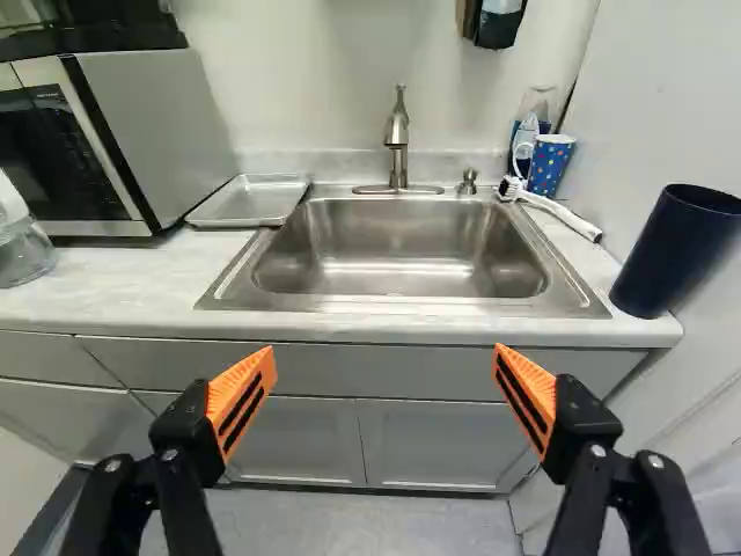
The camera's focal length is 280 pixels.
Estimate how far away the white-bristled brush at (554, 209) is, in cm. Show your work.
Physical size ≈ 24.9 cm
Endpoints: (500, 185), (600, 229)
Apparent size = √((600 − 500)² + (229 − 185)²) = 109 px
Distance from the camera = focal length × physical size ÷ apparent size = 280 × 24.9 ÷ 109 = 64.0 cm
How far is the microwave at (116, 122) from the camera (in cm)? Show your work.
Physical size ≈ 31.2 cm
Endpoints: (114, 52), (121, 235)
Apparent size = √((121 − 114)² + (235 − 52)²) = 183 px
Distance from the camera = focal length × physical size ÷ apparent size = 280 × 31.2 ÷ 183 = 47.7 cm
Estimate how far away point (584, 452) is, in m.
0.103
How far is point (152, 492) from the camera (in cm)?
10.3
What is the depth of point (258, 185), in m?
0.820
